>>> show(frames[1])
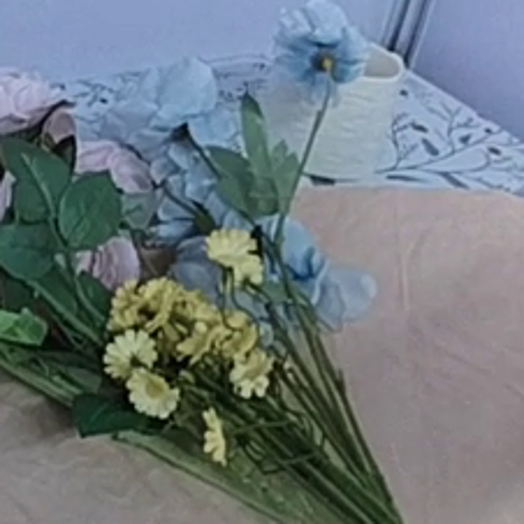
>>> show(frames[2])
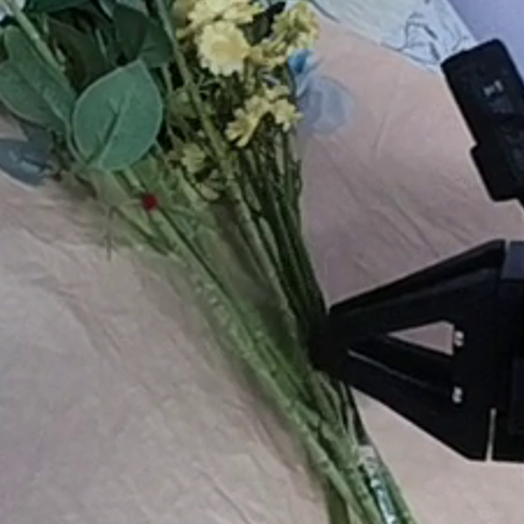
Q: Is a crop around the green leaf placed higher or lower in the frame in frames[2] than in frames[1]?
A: higher
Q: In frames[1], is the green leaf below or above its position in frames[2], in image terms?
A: below
